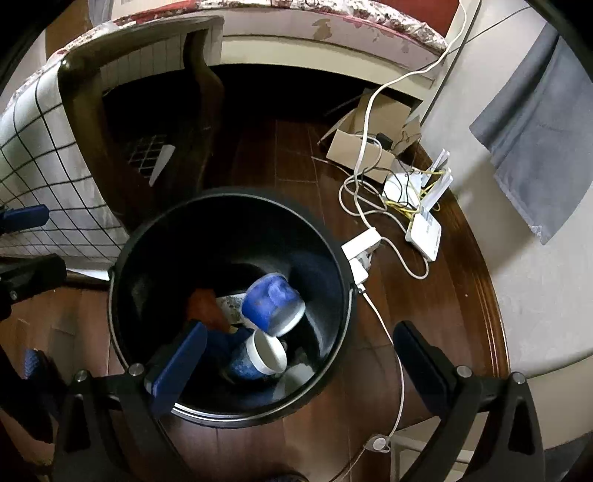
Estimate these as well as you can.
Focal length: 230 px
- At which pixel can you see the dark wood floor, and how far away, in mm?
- (293, 148), 693 mm
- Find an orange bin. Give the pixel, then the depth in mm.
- no orange bin in this image
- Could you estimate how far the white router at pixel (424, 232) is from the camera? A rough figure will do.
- approximately 546 mm
